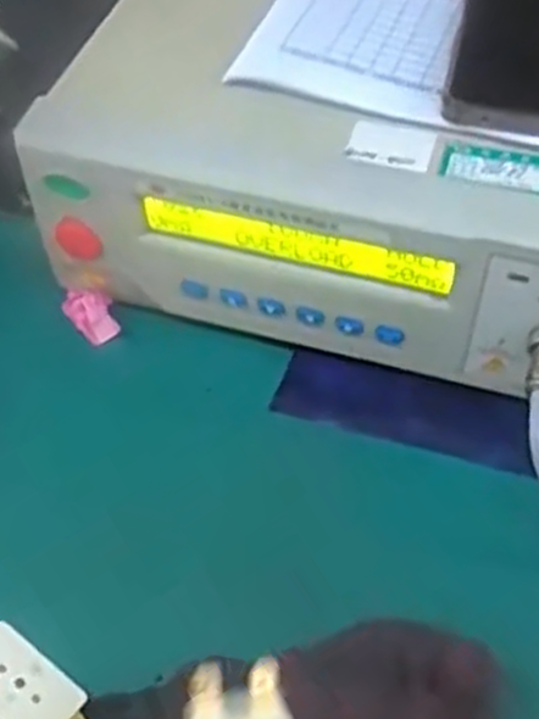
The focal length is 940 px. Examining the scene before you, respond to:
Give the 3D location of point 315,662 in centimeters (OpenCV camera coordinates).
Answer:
(1.6, 10.5, 32.3)

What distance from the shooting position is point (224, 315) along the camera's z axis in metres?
0.485

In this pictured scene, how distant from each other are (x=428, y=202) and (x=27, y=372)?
232mm

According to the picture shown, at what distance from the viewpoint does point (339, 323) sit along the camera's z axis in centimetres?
46.1

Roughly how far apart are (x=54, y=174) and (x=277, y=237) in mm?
108

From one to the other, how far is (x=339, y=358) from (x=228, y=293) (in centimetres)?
6.7

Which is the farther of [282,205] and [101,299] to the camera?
[101,299]

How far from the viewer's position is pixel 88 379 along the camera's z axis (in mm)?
506

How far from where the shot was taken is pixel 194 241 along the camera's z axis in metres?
0.462

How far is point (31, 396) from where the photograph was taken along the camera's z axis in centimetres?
50.6

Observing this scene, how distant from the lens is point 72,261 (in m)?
0.490

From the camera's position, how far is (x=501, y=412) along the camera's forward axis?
0.472 m

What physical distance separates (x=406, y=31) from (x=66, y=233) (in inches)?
7.81

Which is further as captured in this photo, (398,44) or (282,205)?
(398,44)

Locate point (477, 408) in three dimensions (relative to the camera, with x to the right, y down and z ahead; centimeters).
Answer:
(10.6, 2.5, 47.7)

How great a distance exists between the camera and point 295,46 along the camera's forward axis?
46.8 cm

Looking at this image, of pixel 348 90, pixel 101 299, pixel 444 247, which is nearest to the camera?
pixel 444 247

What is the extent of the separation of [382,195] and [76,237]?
159 millimetres

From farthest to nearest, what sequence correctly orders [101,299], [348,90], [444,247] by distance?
[101,299]
[348,90]
[444,247]

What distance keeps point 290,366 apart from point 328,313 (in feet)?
0.132

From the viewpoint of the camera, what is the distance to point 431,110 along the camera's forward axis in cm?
44.3

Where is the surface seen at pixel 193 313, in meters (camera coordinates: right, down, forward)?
(-0.040, -0.024, 0.493)
